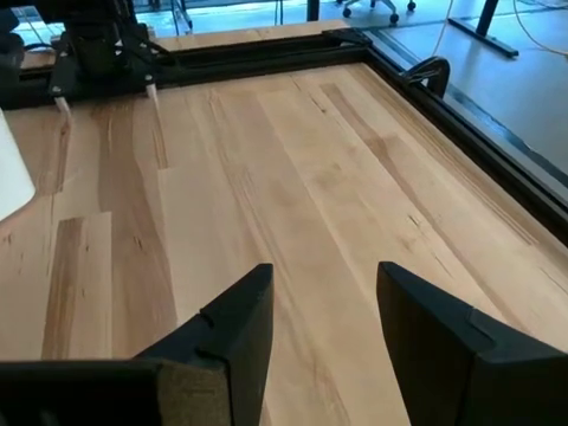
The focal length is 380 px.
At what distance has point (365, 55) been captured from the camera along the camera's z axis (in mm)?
575

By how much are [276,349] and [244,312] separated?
0.20m

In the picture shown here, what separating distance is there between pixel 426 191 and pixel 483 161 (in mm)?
80

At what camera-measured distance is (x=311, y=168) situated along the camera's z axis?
15.54 inches

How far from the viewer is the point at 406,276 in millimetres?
93

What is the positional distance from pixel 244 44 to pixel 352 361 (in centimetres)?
49.4

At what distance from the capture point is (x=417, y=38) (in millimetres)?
2972

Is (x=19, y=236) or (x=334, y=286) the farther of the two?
(x=19, y=236)

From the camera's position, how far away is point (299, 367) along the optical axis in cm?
24.7

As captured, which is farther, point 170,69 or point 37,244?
point 170,69

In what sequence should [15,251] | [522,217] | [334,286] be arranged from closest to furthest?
[334,286] → [15,251] → [522,217]

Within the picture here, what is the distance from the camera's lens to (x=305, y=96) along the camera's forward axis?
50.3cm

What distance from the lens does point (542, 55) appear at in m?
2.77

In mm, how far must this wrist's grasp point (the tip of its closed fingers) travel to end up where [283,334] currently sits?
169

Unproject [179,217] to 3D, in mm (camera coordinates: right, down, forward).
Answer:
(-93, 4, 343)

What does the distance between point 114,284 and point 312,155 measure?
0.753ft

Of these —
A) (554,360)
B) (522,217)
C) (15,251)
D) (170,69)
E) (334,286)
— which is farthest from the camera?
(170,69)

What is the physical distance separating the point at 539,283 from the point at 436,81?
316 millimetres

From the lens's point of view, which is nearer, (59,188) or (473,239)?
(473,239)

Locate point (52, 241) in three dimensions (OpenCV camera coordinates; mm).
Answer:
(-193, 24, 322)

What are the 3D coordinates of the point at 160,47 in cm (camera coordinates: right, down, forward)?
(-17.1, -22.8, 53.1)

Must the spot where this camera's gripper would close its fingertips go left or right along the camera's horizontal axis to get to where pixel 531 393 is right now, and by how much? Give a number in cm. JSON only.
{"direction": "right", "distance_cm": 1.8}

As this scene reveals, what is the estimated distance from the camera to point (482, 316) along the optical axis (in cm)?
7.2

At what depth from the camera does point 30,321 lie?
0.27 m

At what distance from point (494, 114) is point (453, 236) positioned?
87.40 inches

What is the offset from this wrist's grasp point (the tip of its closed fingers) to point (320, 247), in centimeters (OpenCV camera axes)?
(1.8, 1.0, 21.0)

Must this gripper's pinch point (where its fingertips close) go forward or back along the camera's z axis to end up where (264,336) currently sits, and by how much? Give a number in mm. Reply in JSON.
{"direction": "back", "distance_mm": 23}
